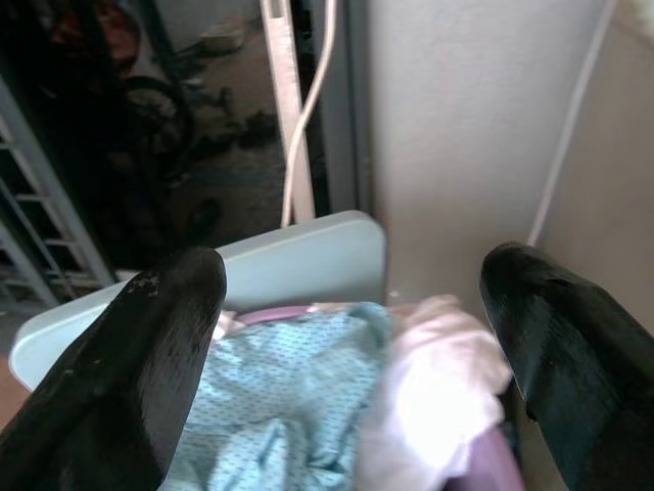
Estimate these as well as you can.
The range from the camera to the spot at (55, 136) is 93.8 centimeters.
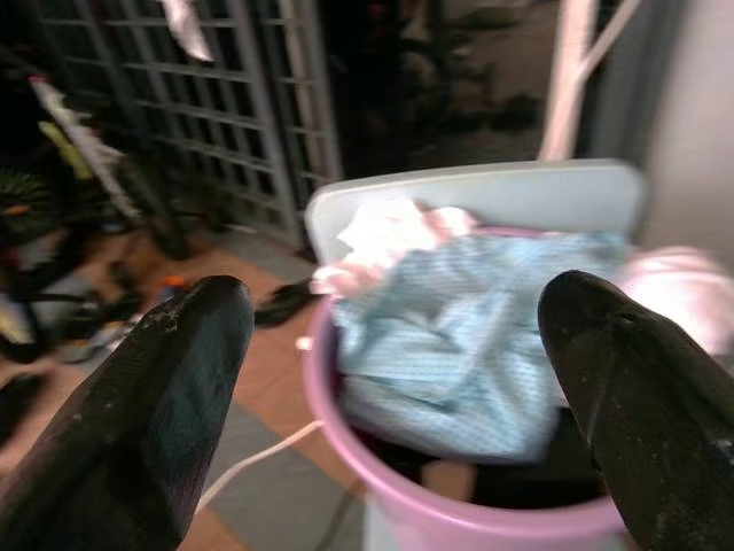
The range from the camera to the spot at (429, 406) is 37.3 centimeters.
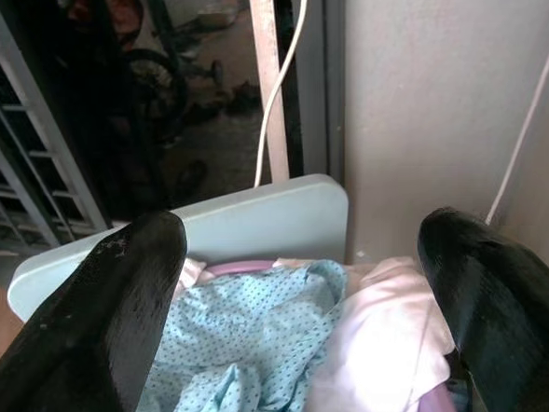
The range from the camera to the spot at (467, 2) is 58.3 centimeters.
